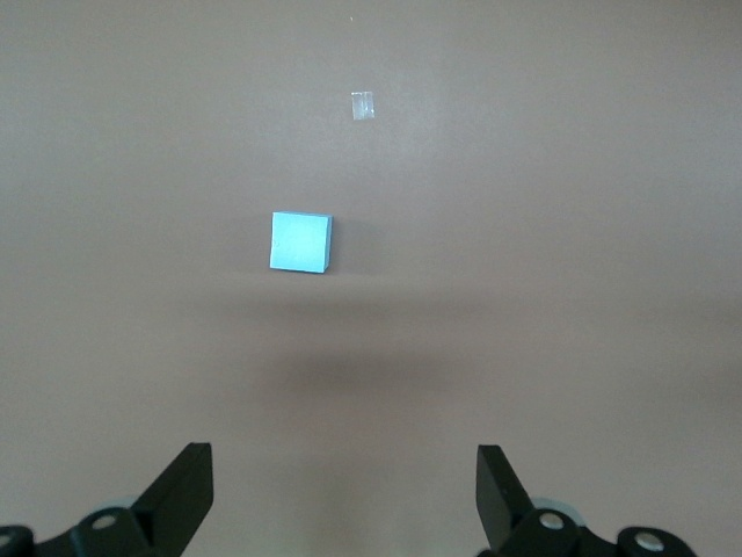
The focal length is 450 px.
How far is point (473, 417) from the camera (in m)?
0.587
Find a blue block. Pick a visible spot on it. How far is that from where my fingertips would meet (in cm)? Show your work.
Where the fingertips would meet: at (346, 453), depth: about 16.4 cm
Blue block: at (299, 246), depth: about 49.0 cm
Ahead = object depth - fingertip depth = 49.0 - 16.4 = 32.6 cm
Right of the fingertips: about -7.1 cm
Down from the fingertips: about -10.2 cm
Total distance = sqrt(ahead^2 + right^2 + down^2) = sqrt(32.6^2 + (-7.1)^2 + (-10.2)^2) = 34.9 cm
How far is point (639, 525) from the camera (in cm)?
61.7
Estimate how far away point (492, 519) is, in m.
0.128
